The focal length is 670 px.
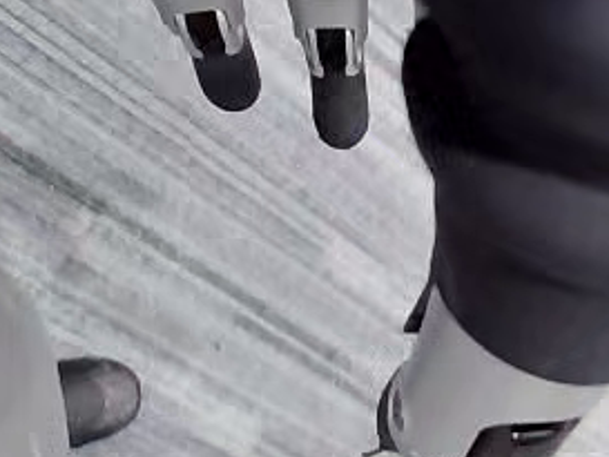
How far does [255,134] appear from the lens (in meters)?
0.650

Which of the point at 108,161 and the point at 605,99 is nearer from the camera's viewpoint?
the point at 605,99

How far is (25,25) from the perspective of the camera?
60.0 cm

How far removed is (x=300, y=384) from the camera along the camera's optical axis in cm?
64.5

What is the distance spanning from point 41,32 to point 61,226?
0.525 ft

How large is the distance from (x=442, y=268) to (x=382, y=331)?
0.590 meters

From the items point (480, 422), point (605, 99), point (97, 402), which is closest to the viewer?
point (605, 99)

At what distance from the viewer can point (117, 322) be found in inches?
23.82

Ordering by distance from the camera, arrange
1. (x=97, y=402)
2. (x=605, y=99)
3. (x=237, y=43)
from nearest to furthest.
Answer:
(x=605, y=99) < (x=237, y=43) < (x=97, y=402)

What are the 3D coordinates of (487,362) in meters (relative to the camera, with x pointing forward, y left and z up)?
(0.094, -0.026, -0.020)

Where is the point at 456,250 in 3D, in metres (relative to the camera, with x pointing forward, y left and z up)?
(0.085, -0.019, -0.003)

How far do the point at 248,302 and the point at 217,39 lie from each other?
0.475 m

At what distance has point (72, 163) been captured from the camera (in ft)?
1.979

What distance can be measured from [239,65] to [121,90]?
1.466 feet

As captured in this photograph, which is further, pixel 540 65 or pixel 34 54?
pixel 34 54

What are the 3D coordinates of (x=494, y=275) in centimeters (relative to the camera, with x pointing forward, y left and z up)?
(7.9, -2.3, -0.6)

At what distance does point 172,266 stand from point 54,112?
15.7 cm

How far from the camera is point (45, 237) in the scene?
593mm

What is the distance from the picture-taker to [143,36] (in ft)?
2.052

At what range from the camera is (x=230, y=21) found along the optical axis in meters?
0.170

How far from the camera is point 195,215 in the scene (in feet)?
2.067

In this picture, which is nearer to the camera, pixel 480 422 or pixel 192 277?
pixel 480 422

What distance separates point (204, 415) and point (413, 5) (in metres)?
0.457
